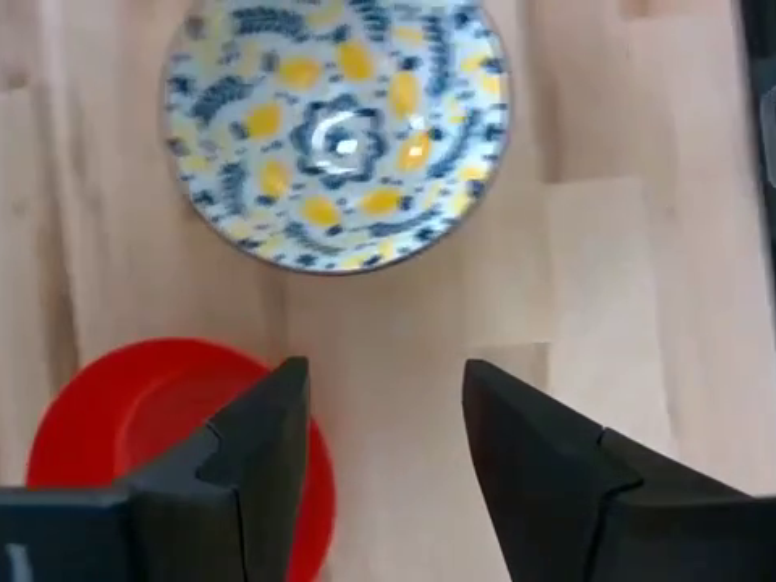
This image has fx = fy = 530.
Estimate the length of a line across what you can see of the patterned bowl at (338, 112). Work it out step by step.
Actual span ≈ 12.1 cm
Edge pixels: (168, 136), (505, 136)
Apparent span = 505 - 168 = 337 px
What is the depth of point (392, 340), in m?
0.249
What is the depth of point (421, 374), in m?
0.248
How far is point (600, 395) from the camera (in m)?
0.247
